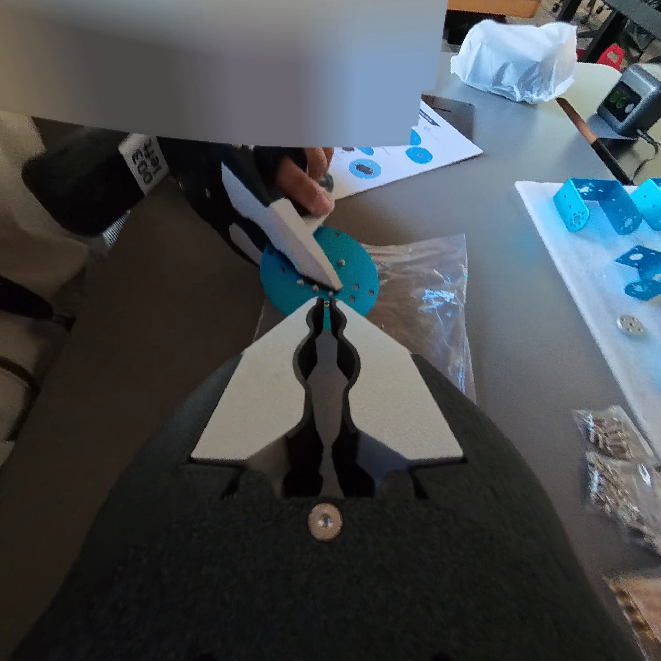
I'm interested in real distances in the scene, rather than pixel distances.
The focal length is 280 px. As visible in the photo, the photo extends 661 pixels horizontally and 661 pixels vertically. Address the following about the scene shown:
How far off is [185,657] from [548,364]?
0.911 ft

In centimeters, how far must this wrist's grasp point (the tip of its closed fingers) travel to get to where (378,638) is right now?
12.8

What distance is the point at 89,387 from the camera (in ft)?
0.65

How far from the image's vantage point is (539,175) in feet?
1.17

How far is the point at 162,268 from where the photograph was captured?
9.96 inches

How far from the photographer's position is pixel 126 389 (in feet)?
0.66

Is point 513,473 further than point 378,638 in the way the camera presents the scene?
Yes

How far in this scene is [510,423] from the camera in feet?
0.67

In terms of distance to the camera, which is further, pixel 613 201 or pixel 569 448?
pixel 613 201

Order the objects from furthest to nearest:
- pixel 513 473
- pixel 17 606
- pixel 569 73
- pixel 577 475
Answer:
pixel 569 73 > pixel 577 475 > pixel 17 606 > pixel 513 473

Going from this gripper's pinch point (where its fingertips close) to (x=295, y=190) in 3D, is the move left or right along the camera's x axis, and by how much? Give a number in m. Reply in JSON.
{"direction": "left", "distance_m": 0.021}

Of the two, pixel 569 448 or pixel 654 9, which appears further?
pixel 654 9

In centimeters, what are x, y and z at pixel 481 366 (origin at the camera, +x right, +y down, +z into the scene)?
(12.3, 2.9, 22.5)

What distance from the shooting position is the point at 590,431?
0.664 ft

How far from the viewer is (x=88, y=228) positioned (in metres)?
0.17

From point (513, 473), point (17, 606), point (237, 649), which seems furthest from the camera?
point (17, 606)

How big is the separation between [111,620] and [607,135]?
26.33 inches

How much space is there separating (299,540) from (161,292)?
249mm

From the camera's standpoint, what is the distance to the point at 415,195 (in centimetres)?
32.3

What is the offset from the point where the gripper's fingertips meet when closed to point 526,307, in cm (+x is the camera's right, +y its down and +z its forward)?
(18.1, -0.6, 10.3)

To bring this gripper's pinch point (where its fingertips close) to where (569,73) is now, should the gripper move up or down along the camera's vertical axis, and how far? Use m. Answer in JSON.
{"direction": "up", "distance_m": 0.369}

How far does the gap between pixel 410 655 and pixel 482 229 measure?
0.34 metres

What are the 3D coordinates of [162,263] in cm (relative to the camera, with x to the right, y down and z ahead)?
(-15.5, -6.2, 25.6)

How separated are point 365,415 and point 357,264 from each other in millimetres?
138

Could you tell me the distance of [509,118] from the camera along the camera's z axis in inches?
16.51

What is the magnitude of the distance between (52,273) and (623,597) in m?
0.44

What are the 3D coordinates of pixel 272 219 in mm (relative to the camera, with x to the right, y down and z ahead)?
(-34, -66, 165)
